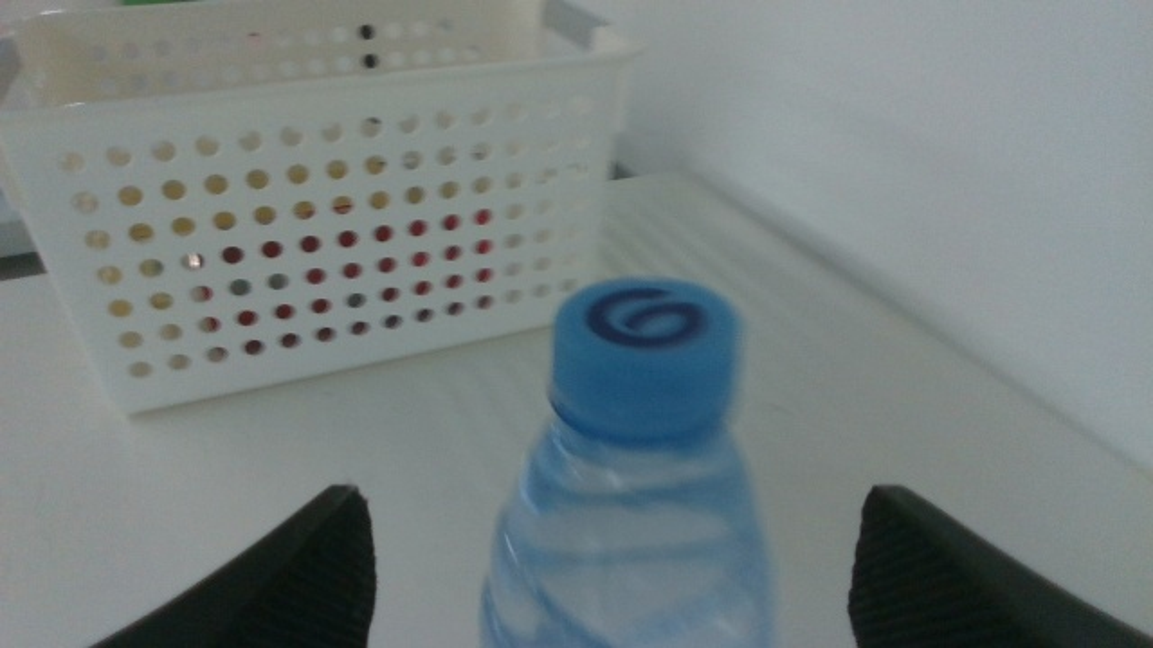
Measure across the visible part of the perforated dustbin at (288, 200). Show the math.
Real size ~ 23.6 cm
Edge pixels: (22, 216), (605, 183)
Size in pixels = sqrt((605 - 22)**2 + (216 - 183)**2) = 584 px
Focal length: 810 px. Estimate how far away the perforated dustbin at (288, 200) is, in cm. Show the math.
Depth = focal length * real size / size in pixels = 810 * 23.6 / 584 = 32.7 cm
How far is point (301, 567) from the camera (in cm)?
9.1
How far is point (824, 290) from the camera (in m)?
0.502
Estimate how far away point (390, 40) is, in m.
0.482
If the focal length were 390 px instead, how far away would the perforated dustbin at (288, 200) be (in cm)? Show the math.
Depth = focal length * real size / size in pixels = 390 * 23.6 / 584 = 15.8 cm
